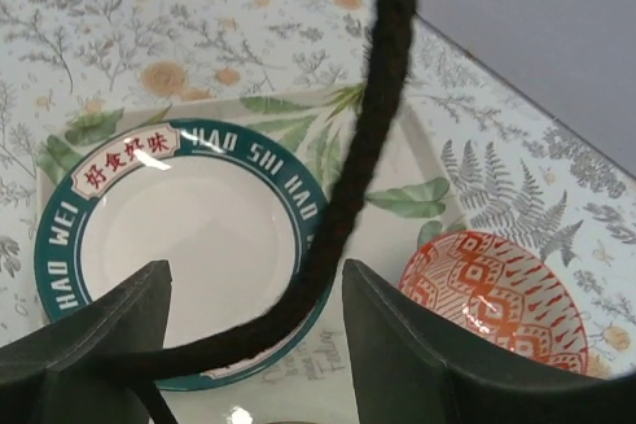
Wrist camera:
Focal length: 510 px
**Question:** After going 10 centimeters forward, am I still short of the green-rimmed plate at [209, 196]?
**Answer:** Yes

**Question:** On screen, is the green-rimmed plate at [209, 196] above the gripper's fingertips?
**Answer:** Yes.

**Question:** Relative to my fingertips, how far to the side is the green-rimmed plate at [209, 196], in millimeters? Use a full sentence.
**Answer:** The left/right gap between the gripper fingers and the green-rimmed plate at [209, 196] measures 37 millimeters left.

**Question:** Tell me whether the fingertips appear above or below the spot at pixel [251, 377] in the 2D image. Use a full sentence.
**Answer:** The fingertips appear above the spot at pixel [251, 377] in the 2D image.

